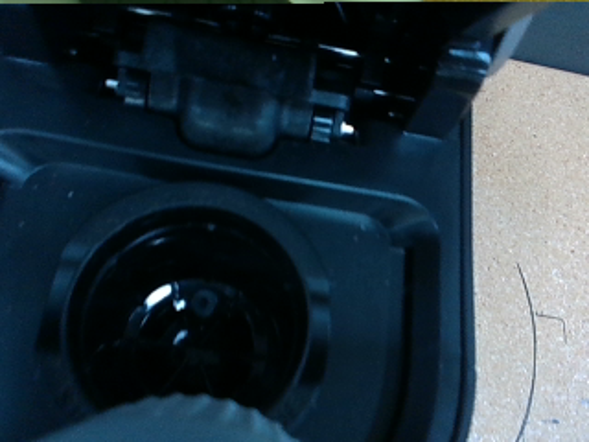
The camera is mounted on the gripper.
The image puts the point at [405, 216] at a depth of 5.3 inches.
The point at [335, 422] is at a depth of 4.7 inches.
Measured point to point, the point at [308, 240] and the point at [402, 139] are 1.4 inches apart.
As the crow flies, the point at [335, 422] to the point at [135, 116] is 3.2 inches.
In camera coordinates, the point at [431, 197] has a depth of 5.2 inches.
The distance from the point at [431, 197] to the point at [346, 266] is 1.0 inches.
